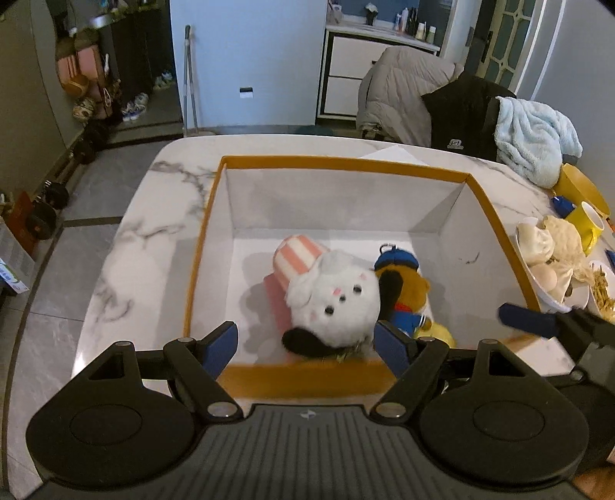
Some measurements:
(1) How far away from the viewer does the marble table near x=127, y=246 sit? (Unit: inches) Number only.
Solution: 12.0
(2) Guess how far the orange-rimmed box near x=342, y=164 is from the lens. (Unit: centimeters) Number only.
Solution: 26.7
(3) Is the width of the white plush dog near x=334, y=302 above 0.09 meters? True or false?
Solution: false
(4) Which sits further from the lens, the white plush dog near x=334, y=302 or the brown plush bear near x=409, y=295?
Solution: brown plush bear
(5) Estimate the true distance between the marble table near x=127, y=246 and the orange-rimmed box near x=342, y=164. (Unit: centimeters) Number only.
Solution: 27.2
